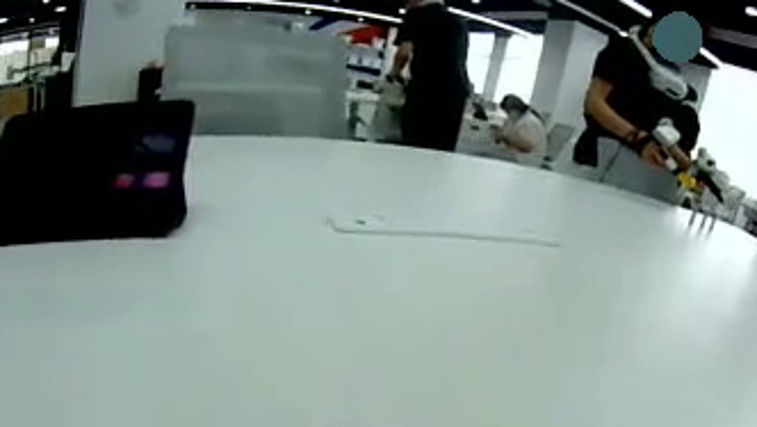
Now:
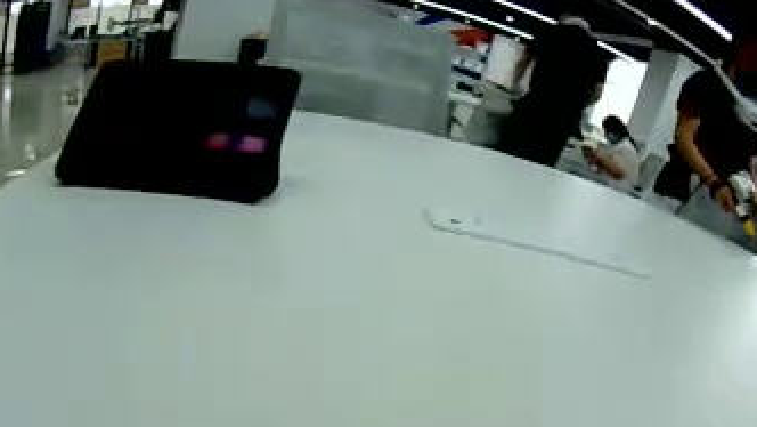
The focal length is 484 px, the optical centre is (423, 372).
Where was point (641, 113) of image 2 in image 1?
[544, 84]
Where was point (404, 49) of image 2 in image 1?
[297, 56]
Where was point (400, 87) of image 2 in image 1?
[297, 96]
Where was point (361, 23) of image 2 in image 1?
[253, 38]
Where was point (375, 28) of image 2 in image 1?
[267, 40]
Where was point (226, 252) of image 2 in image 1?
[145, 287]
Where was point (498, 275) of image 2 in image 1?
[409, 266]
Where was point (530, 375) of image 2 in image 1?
[450, 357]
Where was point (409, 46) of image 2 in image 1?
[301, 53]
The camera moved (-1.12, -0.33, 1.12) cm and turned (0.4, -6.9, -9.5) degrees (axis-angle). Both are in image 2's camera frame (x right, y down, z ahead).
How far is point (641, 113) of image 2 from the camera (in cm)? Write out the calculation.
Match in image 1: (544, 84)
Lens distortion: too large to triangulate
Depth ≈ 518.3 cm
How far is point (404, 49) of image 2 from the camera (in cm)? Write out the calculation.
Match in image 1: (297, 56)
Lens distortion: too large to triangulate
Depth ≈ 97.8 cm
